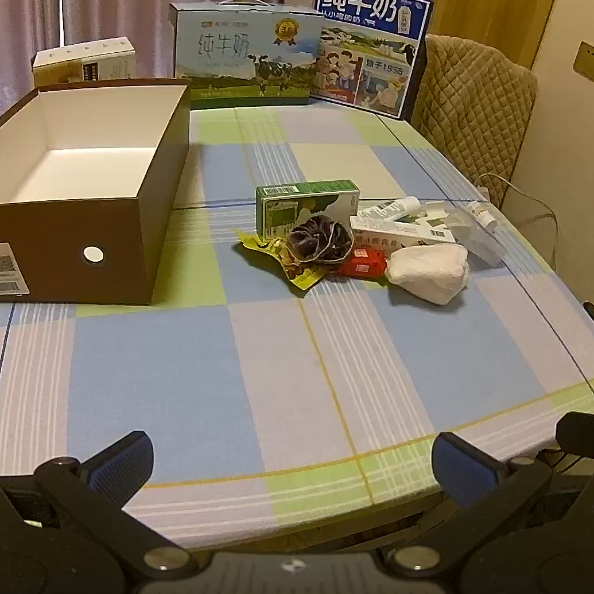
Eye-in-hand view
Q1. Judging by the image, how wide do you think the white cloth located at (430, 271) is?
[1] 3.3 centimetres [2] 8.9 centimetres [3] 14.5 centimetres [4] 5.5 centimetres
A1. [4]

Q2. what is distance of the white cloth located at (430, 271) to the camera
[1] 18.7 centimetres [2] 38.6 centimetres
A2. [2]

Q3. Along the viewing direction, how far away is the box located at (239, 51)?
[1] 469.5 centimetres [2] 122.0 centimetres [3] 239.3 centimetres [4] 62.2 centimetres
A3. [4]

